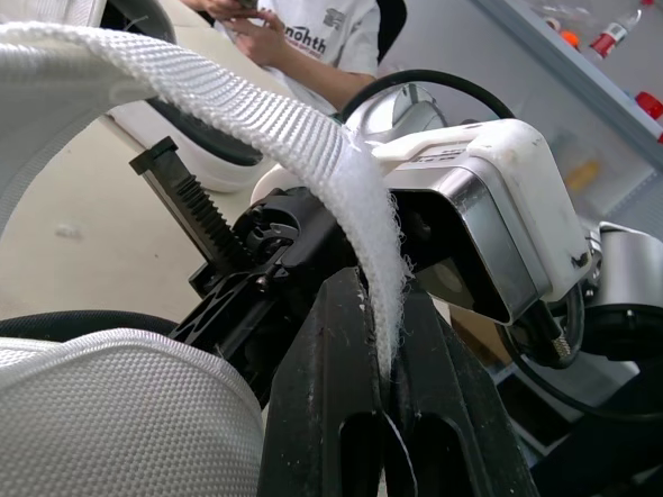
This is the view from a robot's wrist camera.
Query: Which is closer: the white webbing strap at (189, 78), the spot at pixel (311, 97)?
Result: the white webbing strap at (189, 78)
